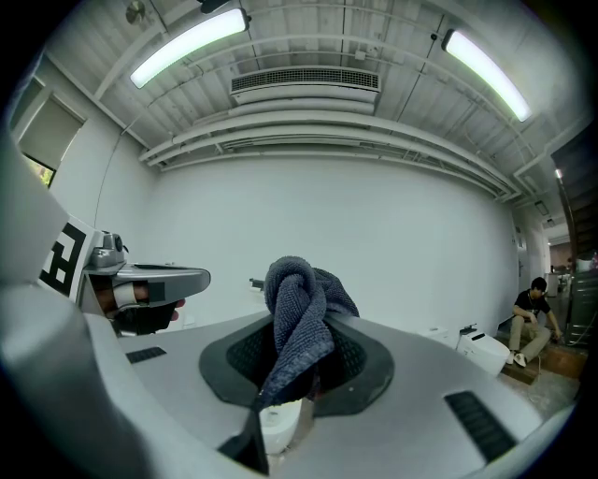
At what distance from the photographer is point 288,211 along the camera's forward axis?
1.36 m

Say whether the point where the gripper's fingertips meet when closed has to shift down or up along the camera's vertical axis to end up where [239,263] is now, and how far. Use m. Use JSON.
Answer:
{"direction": "down", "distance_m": 0.175}

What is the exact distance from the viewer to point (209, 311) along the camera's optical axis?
1238mm

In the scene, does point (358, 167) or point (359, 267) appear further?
point (358, 167)

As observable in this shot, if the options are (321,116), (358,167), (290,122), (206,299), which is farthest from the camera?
(358,167)

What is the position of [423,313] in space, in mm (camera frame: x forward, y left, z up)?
(1066, -1249, -748)

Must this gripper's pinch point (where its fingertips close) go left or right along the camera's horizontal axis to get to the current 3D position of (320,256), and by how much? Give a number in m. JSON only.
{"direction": "right", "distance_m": 0.187}

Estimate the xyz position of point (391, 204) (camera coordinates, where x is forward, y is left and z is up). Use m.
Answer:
(1.301, -0.953, 0.365)

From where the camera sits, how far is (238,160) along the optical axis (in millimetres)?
1551

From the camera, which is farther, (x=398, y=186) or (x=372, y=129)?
(x=398, y=186)

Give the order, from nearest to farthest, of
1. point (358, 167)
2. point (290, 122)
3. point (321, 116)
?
1. point (321, 116)
2. point (290, 122)
3. point (358, 167)

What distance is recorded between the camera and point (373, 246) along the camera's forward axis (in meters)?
1.24

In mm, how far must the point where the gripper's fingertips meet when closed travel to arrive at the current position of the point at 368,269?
1280

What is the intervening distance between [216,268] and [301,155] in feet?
5.02

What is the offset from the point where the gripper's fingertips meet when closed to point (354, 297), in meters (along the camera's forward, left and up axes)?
(1.056, -0.491, -0.454)

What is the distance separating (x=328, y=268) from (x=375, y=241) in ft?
1.68

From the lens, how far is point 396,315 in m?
1.09

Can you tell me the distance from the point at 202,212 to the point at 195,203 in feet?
0.64

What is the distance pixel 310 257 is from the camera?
1.26 m

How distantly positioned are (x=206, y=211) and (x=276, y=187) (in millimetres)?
846

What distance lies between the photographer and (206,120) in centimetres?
111.3

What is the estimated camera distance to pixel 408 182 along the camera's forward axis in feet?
4.38

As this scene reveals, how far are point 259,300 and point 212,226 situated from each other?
92.5 centimetres

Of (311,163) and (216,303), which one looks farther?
(311,163)

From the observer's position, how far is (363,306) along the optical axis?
1.14 metres

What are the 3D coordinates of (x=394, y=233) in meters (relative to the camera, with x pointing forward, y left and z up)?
(1.243, -0.930, 0.061)

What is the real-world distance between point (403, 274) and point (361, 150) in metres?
1.39
